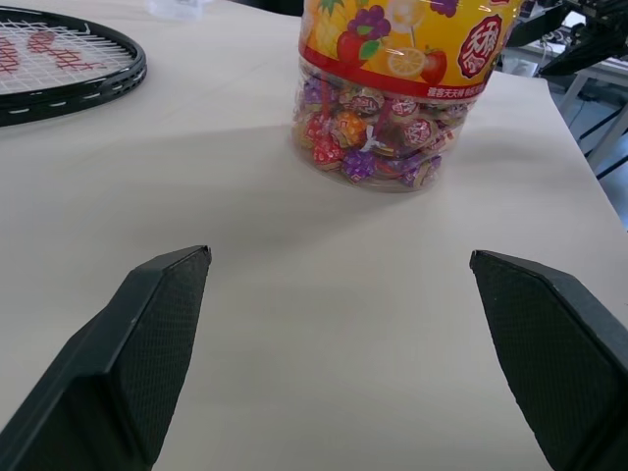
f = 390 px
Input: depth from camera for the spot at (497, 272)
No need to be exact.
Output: In camera coordinates, the spot at (497, 272) has a depth of 4 in.
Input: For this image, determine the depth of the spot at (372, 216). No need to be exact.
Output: In camera coordinates, the spot at (372, 216) has a depth of 10 in.
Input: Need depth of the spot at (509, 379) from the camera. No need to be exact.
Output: As far as I can tell, the spot at (509, 379) is 3 in from the camera.
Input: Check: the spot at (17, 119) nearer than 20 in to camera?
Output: Yes.
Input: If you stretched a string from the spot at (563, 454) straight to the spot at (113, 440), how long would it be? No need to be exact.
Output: The spot at (113, 440) lies at a distance from the spot at (563, 454) of about 3 in.
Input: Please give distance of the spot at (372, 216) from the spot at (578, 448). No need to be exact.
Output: The spot at (578, 448) lies at a distance from the spot at (372, 216) of about 8 in.
